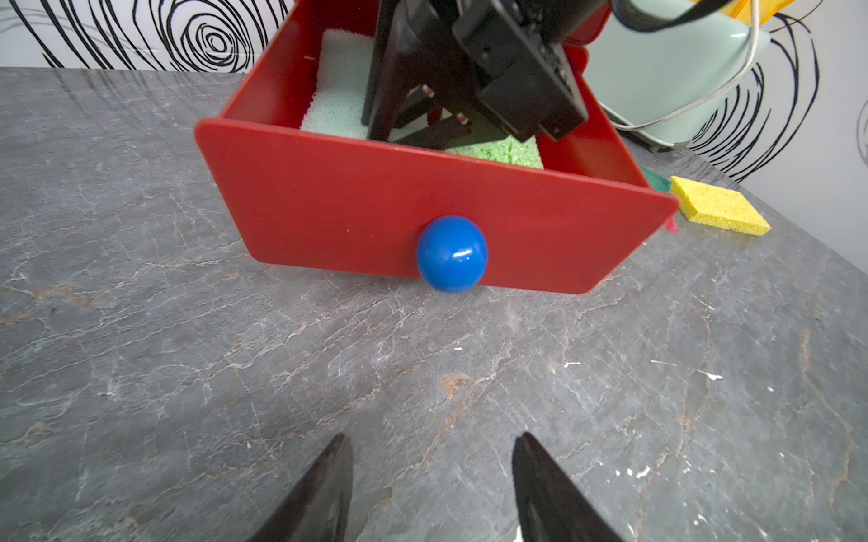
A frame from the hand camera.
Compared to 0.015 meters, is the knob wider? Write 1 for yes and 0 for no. 1
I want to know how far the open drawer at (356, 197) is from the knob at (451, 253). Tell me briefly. Best guess: 0.042 meters.
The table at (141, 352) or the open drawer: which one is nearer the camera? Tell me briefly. That's the open drawer.
